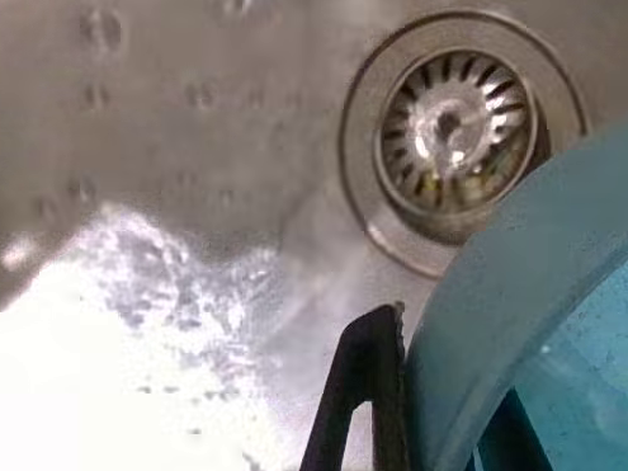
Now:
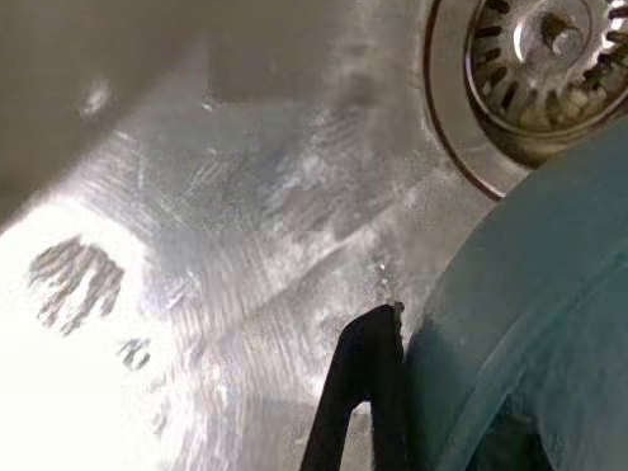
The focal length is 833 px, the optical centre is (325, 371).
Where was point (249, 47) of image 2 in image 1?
[196, 156]
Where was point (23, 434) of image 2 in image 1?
out of view
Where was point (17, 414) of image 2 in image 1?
out of view
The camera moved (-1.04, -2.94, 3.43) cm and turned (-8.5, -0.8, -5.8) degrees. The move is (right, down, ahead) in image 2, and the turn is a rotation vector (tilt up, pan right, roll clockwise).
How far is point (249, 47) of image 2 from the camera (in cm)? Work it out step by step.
Same point in image 1: (196, 156)
Lens distortion: small
With the camera's turn undone = (196, 156) rotated by (8.5, 0.8, 5.8) degrees = (231, 6)
Parallax in y = 6 − 47 = -41 px
Pixels from centre = 6 − 371 = -365 px
Depth = (focal length × move down − pixels from centre × move ahead) / parallax = (833 × (-2.94) − (-365) × 3.43) / (-41) = (-2449.02 − (-1251.95)) / (-41) = -1197.07 / (-41) = 29.2 cm
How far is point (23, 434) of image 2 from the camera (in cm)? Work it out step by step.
Same point in image 1: out of view, so can't triangulate
Depth ≈ 32.3 cm
